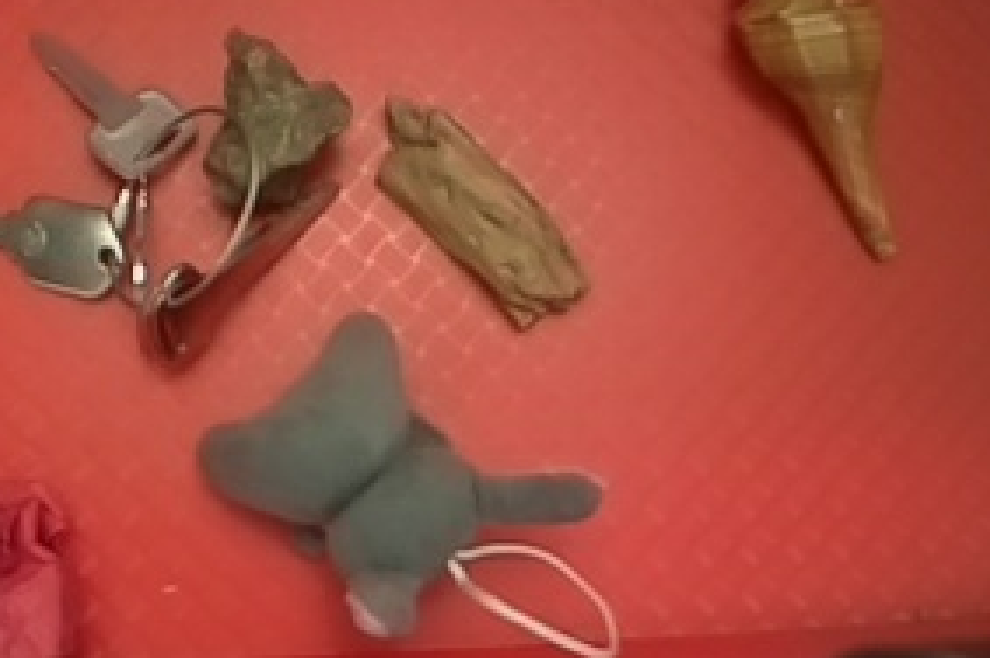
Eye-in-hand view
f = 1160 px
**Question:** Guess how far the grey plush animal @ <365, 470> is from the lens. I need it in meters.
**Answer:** roughly 0.257 m

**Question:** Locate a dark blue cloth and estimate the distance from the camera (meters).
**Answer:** no dark blue cloth visible

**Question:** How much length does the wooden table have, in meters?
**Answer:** wooden table not found

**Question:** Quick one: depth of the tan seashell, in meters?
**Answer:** roughly 0.271 m

